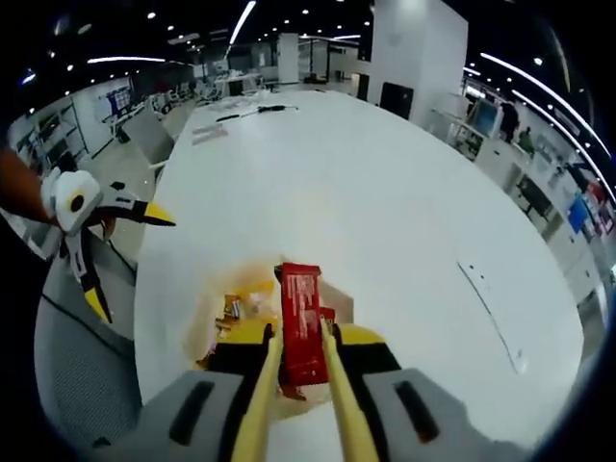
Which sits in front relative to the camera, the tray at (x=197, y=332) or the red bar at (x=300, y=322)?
red bar
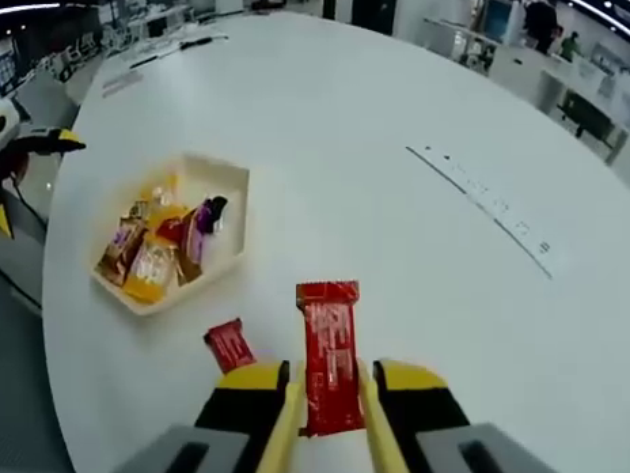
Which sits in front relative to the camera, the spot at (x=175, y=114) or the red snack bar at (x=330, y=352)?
red snack bar at (x=330, y=352)
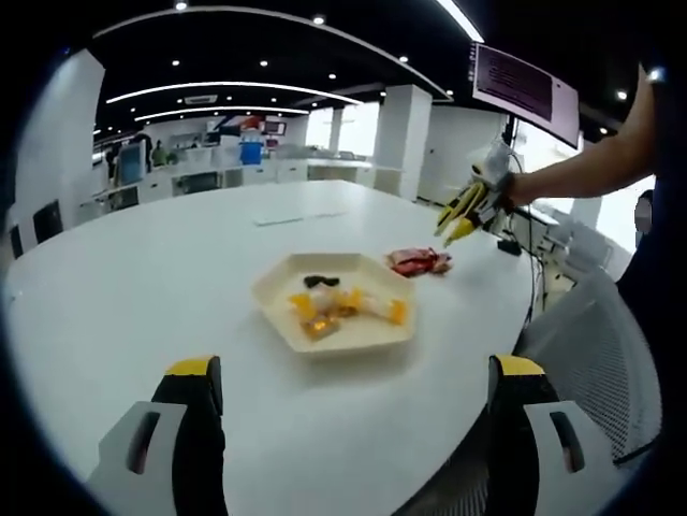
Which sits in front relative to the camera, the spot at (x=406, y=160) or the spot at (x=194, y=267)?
spot at (x=194, y=267)
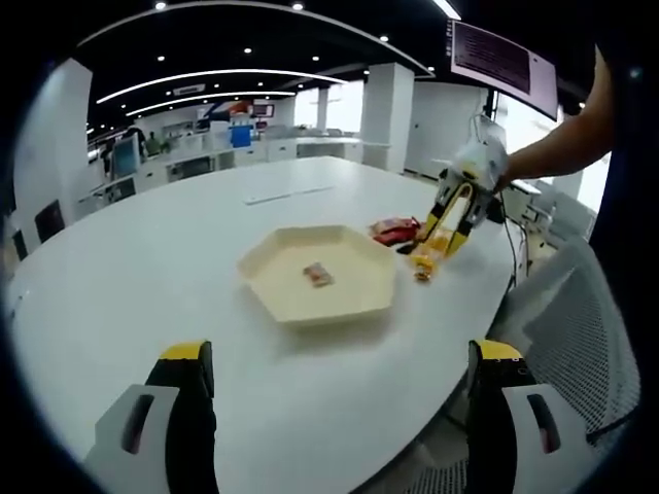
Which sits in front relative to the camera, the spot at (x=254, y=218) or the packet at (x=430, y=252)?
packet at (x=430, y=252)
